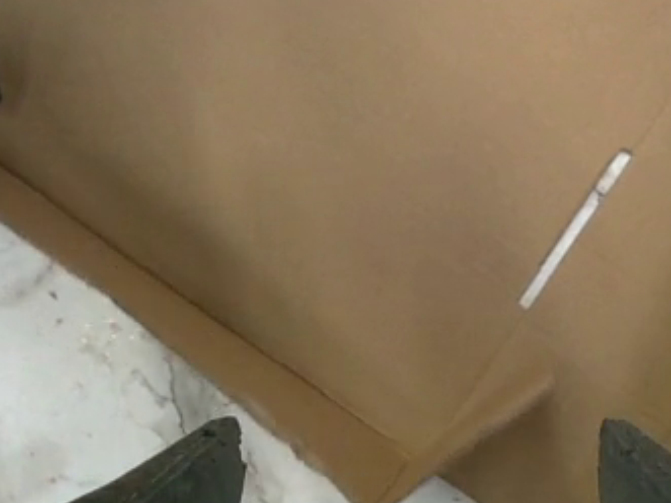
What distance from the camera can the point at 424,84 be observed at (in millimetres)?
265

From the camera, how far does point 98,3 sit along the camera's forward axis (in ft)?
0.948

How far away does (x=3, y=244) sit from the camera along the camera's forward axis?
28.5 centimetres

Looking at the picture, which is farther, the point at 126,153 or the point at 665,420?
the point at 126,153

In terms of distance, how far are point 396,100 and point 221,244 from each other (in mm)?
74

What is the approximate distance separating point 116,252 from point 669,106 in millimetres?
187

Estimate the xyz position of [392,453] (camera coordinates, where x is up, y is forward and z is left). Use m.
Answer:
(-0.064, 0.250, -0.018)

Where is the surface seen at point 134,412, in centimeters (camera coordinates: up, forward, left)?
(-5.4, 26.9, 6.5)

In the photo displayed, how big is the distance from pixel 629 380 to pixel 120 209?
6.94 inches

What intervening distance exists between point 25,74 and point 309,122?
99 millimetres

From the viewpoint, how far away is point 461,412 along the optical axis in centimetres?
24.9

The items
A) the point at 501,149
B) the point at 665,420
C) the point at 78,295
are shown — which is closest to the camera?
the point at 665,420

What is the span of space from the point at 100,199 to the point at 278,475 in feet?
0.359

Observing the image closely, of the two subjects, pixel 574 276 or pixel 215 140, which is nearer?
pixel 574 276

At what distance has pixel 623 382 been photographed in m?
0.241

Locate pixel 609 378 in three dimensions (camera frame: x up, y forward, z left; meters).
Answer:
(-0.040, 0.242, -0.087)

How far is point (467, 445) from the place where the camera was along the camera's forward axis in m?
0.241

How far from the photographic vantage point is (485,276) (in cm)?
25.4

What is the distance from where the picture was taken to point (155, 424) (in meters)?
0.268

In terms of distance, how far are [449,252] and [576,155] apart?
52 mm

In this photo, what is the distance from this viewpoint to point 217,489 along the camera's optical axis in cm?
13.2

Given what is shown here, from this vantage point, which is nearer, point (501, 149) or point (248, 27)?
point (501, 149)

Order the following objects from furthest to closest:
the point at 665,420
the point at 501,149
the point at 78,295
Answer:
the point at 78,295
the point at 501,149
the point at 665,420
